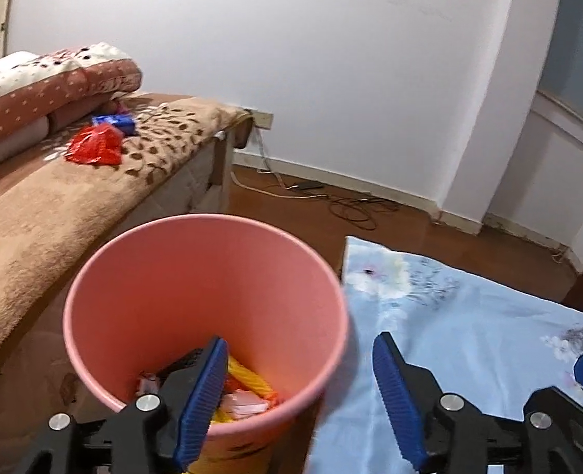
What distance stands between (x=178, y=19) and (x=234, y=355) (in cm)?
168.0

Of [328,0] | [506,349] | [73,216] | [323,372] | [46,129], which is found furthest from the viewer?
[328,0]

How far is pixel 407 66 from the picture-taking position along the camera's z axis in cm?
133.6

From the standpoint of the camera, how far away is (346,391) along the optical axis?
0.697 feet

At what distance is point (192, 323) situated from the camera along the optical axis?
0.354 metres

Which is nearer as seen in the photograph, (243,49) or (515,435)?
(515,435)

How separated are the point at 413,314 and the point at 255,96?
150.5 cm

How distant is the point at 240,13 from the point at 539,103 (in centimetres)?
168.5

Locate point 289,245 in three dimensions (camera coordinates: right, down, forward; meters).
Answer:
(-0.002, 0.008, 0.302)

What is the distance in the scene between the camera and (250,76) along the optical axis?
1.475 meters

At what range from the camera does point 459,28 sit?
1164 mm

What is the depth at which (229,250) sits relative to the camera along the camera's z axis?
322mm

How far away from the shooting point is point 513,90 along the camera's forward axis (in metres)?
1.165

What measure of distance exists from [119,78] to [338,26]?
1139 mm

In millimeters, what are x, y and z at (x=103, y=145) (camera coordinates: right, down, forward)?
(-286, -142, 413)

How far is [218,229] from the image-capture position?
317mm

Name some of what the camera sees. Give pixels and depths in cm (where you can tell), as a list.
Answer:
- blue floral cloth [480, 358]: 26.8 cm
- brown leaf-pattern blanket [13, 238]
- pink bin [206, 310]: 35.2 cm

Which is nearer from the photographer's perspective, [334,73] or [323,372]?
[323,372]
